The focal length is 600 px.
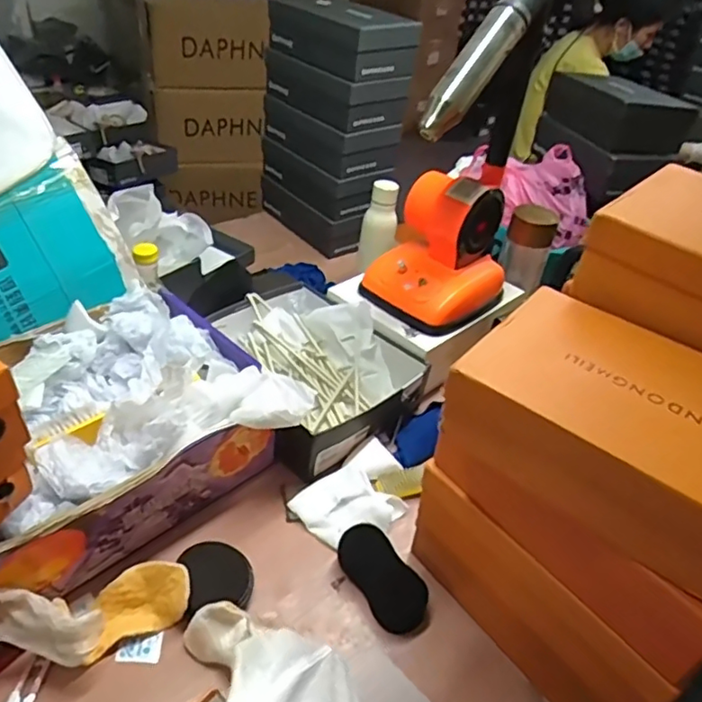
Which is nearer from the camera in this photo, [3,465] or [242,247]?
[3,465]

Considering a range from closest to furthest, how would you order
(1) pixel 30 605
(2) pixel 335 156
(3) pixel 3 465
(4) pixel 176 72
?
(3) pixel 3 465
(1) pixel 30 605
(2) pixel 335 156
(4) pixel 176 72

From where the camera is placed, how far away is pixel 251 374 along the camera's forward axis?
767mm

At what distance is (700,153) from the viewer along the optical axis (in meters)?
1.73

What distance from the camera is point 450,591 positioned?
2.443ft

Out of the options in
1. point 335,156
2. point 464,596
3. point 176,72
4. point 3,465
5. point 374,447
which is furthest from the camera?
point 176,72

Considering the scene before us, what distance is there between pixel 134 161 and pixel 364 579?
1740 millimetres

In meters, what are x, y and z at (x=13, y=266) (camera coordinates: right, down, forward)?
(-0.450, -0.112, 0.775)

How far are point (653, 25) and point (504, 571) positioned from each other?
1.51m

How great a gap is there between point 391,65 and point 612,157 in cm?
49.0

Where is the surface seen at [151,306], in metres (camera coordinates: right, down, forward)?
(-0.297, -0.066, 0.876)

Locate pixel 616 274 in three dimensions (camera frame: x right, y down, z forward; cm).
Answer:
(25.3, -7.3, 58.8)

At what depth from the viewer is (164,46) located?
2254mm

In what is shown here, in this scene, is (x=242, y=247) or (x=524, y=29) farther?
(x=242, y=247)

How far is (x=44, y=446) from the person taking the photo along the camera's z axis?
0.66m

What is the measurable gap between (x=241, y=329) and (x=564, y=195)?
70.3 centimetres

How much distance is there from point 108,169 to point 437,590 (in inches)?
70.08

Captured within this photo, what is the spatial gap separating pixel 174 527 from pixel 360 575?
0.24m

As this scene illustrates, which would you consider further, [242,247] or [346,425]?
[242,247]

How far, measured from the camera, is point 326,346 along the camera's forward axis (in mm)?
1011

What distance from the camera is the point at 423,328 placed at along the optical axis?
3.226 feet

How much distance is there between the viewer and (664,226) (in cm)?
62.9

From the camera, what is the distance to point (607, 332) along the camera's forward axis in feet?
1.94
